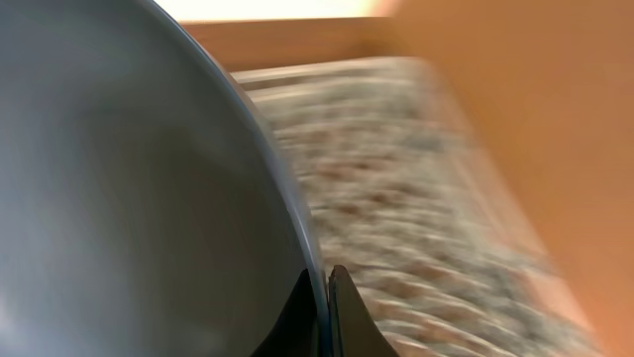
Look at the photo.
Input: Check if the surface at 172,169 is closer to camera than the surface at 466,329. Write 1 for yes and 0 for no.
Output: 1
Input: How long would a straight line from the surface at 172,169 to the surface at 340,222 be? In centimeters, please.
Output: ~30.4cm
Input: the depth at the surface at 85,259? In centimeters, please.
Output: 14.2cm, roughly.
